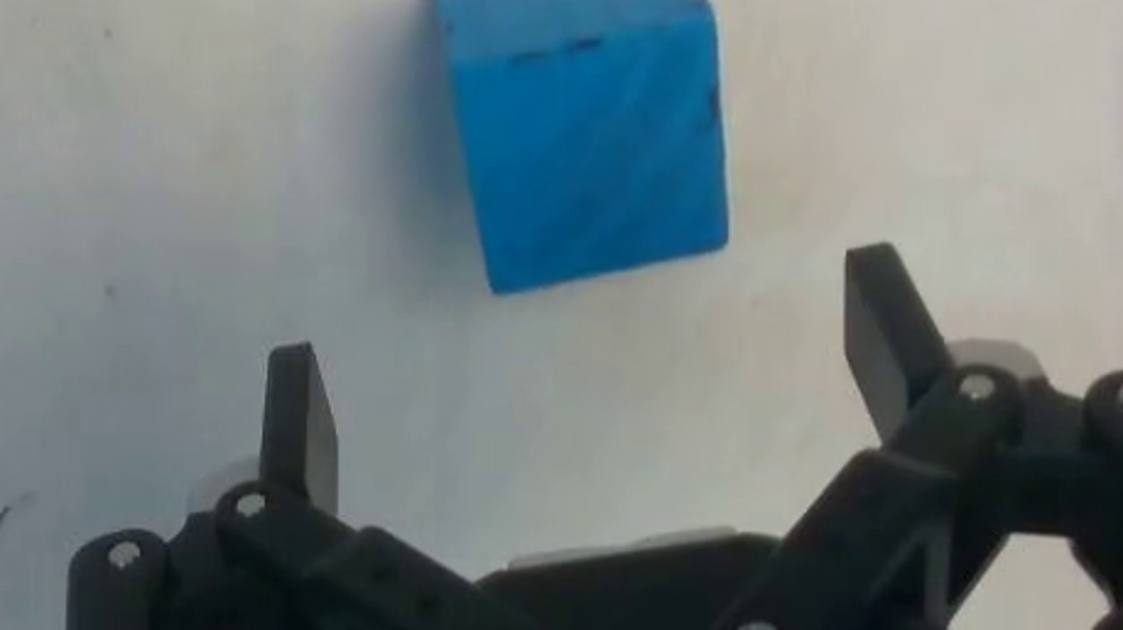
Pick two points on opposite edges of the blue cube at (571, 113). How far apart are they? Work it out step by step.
True span: about 4.9 cm
Endpoints: (460, 136), (719, 84)
Span in the image = sqrt((719 - 460)^2 + (136 - 84)^2) = 264 px
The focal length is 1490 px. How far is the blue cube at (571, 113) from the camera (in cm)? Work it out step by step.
Distance from the camera = focal length * true span / span in the image = 1490 * 4.9 / 264 = 27.7 cm
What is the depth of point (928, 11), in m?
0.320
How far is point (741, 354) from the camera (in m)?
0.372
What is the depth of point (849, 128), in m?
0.336
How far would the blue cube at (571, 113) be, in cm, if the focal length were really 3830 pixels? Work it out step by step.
Distance from the camera = focal length * true span / span in the image = 3830 * 4.9 / 264 = 71.1 cm
